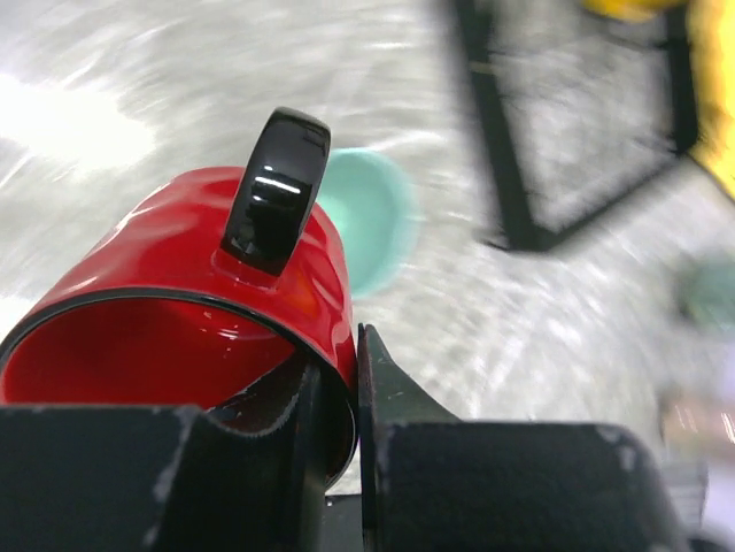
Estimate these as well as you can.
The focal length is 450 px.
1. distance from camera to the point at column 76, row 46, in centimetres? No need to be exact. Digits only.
25
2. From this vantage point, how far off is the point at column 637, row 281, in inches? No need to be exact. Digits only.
22
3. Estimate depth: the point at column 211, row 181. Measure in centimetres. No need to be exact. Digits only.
14
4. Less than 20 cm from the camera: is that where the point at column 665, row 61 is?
no
